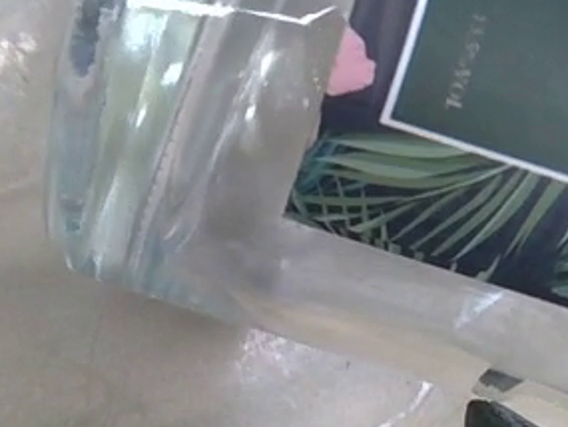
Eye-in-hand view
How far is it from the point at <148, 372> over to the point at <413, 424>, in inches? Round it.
3 inches or so.
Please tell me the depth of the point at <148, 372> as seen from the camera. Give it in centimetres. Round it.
Approximately 20 centimetres.
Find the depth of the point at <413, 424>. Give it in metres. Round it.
0.22 metres or so.
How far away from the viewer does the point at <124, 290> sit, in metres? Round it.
Somewhere near 0.19 metres.
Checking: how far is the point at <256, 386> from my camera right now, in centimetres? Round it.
Depth: 21 centimetres.
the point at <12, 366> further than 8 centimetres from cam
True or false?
true
